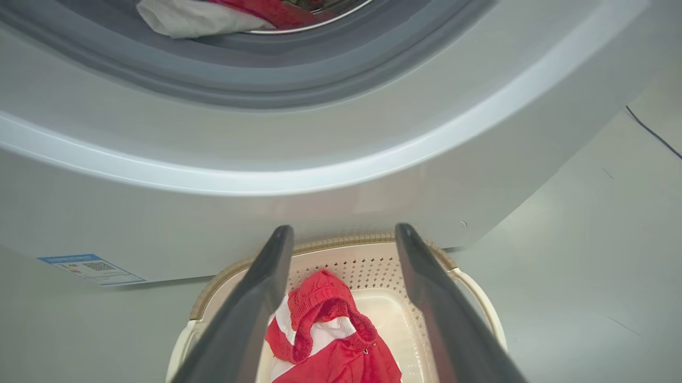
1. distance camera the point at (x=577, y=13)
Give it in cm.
about 13.7 cm
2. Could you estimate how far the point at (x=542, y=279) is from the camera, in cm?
about 48.7 cm
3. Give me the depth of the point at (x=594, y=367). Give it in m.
about 0.421 m
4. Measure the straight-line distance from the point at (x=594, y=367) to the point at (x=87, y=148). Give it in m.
about 0.731 m
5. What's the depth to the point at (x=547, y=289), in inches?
about 18.8 in
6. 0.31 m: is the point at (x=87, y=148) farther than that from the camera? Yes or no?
no
